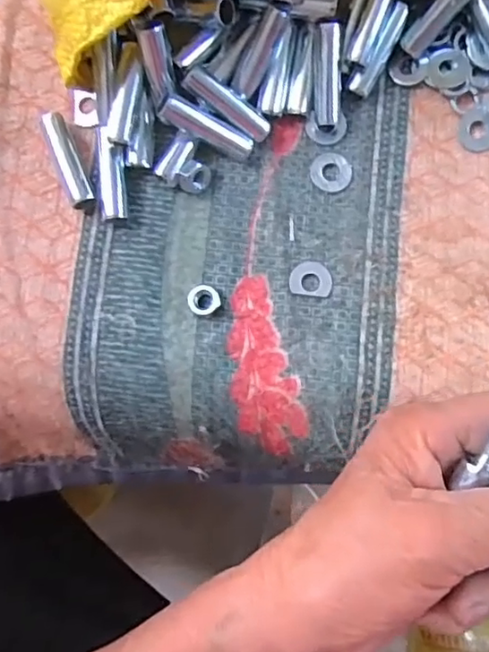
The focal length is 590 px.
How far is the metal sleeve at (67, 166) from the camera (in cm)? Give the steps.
Edges: (48, 112), (86, 208)
Real span ≈ 4.5 cm
Span in the image = √((86 − 48)² + (208 − 112)²) = 103 px
Distance from the camera = focal length × real span / span in the image = 590 × 4.5 / 103 = 25.8 cm
